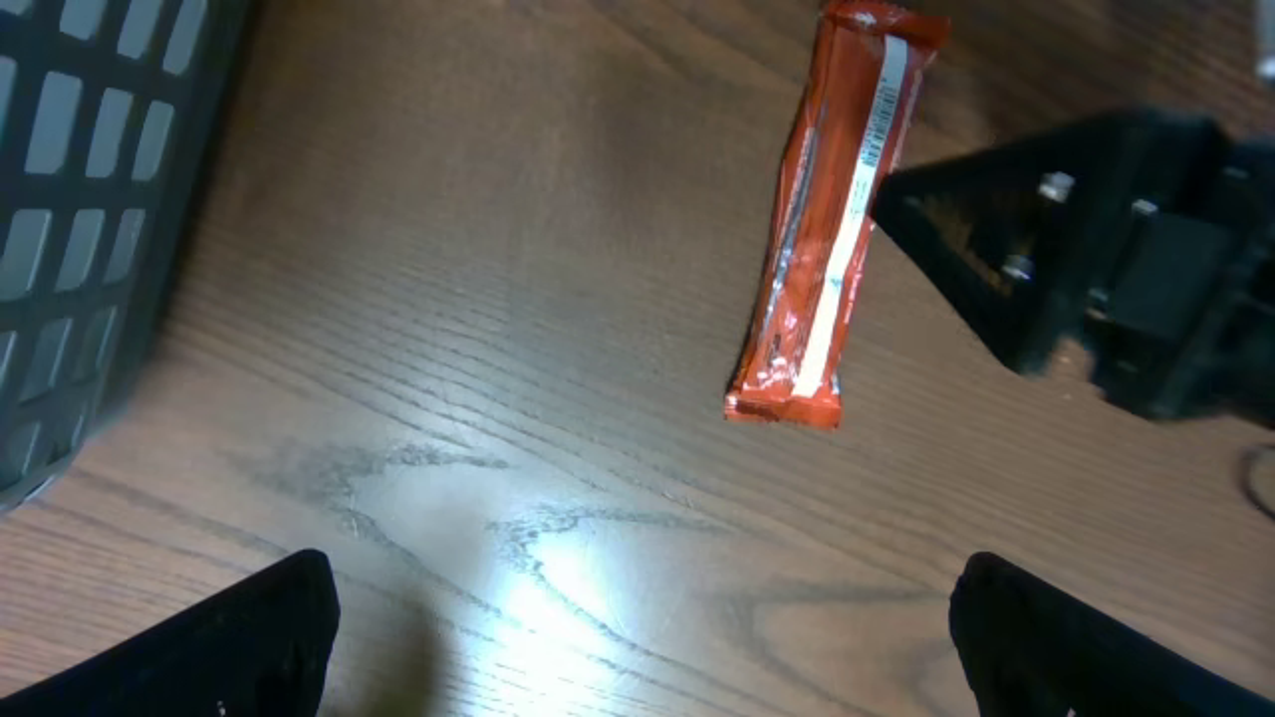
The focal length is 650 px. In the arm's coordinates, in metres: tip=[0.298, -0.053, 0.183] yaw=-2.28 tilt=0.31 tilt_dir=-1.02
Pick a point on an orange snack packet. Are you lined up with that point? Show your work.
Orange snack packet: pixel (879, 42)
Going straight down, the gripper lands at: (597, 366)
Offset right in the image ≈ 0.110 m
Offset up in the image ≈ 0.133 m
Image right, in the arm's axes = (cos(yaw), sin(yaw)) = (cos(-2.28), sin(-2.28)) = (-0.651, -0.759)
Image up, in the arm's axes = (-sin(yaw), cos(yaw)) = (0.759, -0.651)
Move = offset right × image right + offset up × image up = 0.110 × (-0.651, -0.759) + 0.133 × (0.759, -0.651) = (0.029, -0.170) m
New position = tip + move = (0.298, -0.053) + (0.029, -0.170) = (0.327, -0.223) m
Length of the move = √(0.029² + (-0.170)²) = 0.172 m
Lined up (within 0.02 m)? 0.172 ≥ 0.02, so no
